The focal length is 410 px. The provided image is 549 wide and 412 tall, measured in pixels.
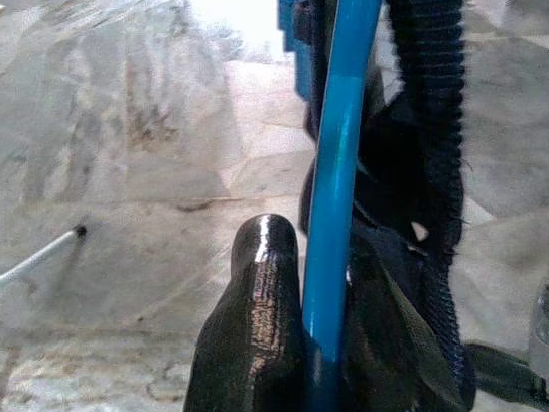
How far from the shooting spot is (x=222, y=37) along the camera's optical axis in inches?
52.41

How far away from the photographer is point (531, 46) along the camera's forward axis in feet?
3.40

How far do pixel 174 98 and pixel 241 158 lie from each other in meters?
0.34

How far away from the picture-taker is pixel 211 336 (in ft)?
0.21

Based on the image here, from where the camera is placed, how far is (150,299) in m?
0.87

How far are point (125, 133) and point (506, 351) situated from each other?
3.445ft

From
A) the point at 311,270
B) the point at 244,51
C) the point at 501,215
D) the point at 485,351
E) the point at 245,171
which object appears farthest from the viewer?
the point at 244,51

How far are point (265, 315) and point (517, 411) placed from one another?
74.1 cm

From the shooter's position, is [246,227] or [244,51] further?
[244,51]

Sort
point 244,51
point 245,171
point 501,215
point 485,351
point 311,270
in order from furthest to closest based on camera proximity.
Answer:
point 244,51
point 245,171
point 501,215
point 485,351
point 311,270

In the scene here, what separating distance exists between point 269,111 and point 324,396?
1.08 m

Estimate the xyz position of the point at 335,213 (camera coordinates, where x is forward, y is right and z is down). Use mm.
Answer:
(74, 11, 1)

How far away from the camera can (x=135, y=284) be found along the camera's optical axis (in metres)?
0.89

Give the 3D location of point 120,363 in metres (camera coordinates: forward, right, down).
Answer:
(0.803, -0.305, 0.311)

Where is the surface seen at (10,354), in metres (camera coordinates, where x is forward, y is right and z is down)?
(0.862, -0.562, 0.315)

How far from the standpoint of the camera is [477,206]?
0.85 metres

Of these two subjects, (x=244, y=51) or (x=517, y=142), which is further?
(x=244, y=51)

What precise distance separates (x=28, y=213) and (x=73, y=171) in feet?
0.51

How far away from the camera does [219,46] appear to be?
130.7cm

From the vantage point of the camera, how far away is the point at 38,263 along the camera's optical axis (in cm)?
89.3

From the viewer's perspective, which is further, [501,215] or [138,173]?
[138,173]

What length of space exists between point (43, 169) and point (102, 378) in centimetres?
65.1

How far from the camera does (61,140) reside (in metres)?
1.21
